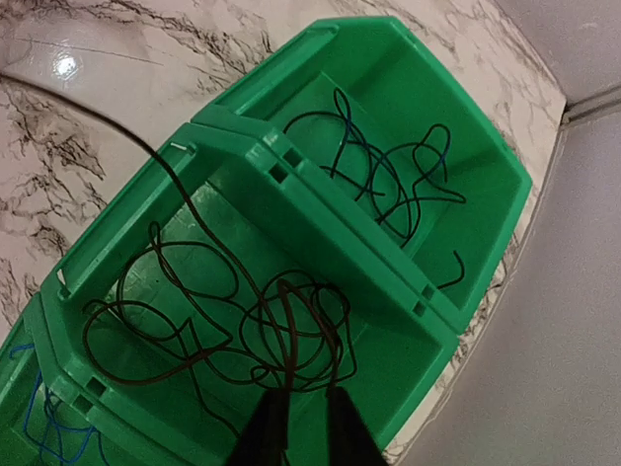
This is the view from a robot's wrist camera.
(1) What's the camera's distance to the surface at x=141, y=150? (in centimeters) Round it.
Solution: 19 centimeters
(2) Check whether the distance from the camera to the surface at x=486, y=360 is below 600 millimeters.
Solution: yes
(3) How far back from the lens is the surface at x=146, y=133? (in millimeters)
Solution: 191 millimeters
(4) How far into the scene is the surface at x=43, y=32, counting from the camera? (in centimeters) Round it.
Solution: 17 centimeters
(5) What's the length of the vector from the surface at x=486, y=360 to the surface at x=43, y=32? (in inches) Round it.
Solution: 18 inches
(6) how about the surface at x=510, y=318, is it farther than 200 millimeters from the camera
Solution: yes
